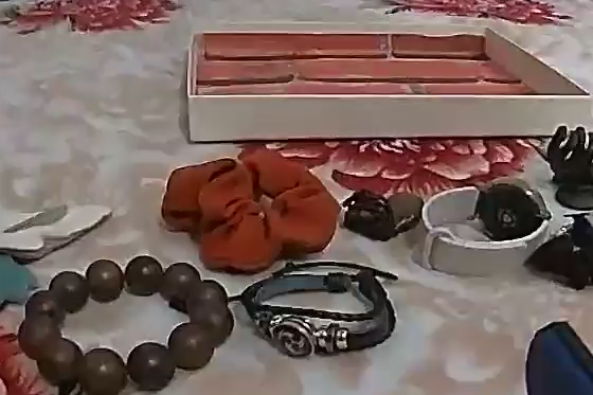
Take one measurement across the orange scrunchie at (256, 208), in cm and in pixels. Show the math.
Real size: about 8.7 cm
Edges: (178, 230), (328, 191)
Size in pixels = sqrt((328 - 178)^2 + (230 - 191)^2) = 155 px
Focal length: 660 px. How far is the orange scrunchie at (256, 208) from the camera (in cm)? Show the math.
Depth = focal length * real size / size in pixels = 660 * 8.7 / 155 = 37.0 cm
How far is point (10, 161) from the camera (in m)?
0.450
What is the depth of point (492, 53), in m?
0.685
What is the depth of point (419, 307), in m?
0.292
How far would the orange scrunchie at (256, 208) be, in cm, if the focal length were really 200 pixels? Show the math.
Depth = focal length * real size / size in pixels = 200 * 8.7 / 155 = 11.2 cm
